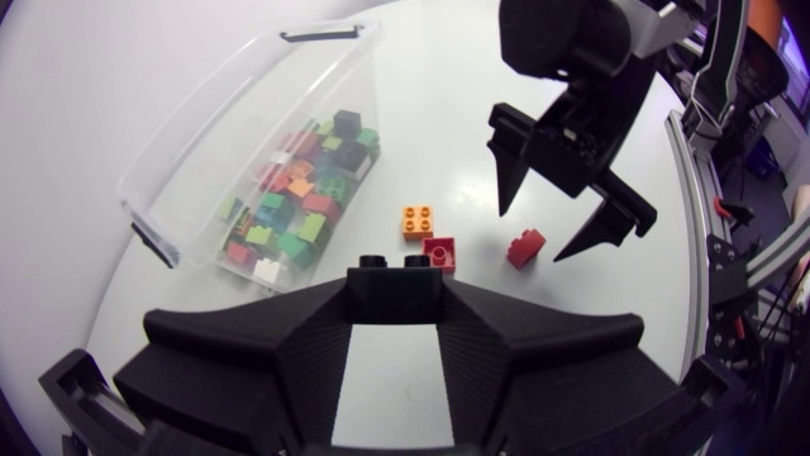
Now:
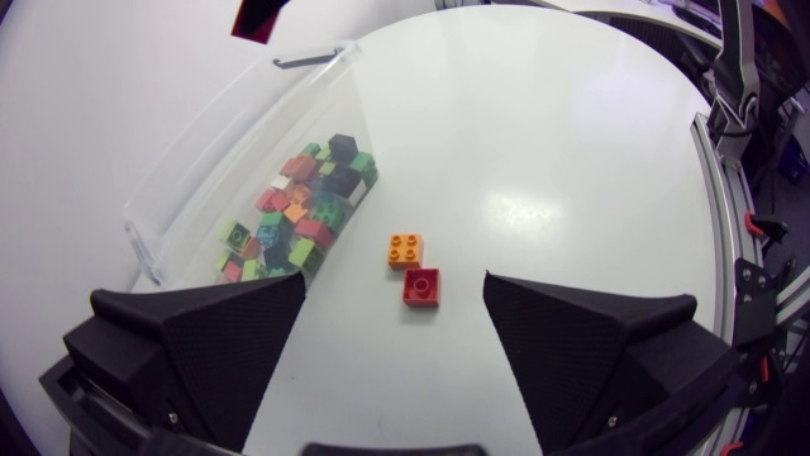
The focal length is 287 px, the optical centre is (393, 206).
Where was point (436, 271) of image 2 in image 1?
[451, 240]
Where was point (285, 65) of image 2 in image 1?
[292, 38]
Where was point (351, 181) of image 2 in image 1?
[359, 156]
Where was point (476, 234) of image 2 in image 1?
[481, 206]
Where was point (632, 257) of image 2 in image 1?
hidden
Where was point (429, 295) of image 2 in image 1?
[447, 262]
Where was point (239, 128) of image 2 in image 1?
[239, 100]
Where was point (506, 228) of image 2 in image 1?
hidden
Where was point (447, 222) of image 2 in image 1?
[452, 194]
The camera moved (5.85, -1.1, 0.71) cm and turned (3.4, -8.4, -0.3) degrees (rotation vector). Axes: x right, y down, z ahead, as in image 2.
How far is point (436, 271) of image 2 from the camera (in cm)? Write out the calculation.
In image 1: (451, 240)
Lens distortion: small
Corrected for the turn = (451, 240) rotated by (-3.4, 8.4, 0.3) degrees = (497, 260)
Shift in x = 497 - 436 = 61 px
Pixels from centre = 497 - 393 = 104 px
Depth = (focal length · move right - pixels from centre · move ahead) / shift = (287 · 5.85 - 104 · 0.71) / 61 = (1678.95 - 73.84) / 61 = 1605.11 / 61 = 26.3 cm
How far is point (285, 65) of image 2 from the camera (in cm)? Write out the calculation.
In image 1: (292, 38)
Lens distortion: too large to triangulate
Estimated depth ≈ 32.4 cm
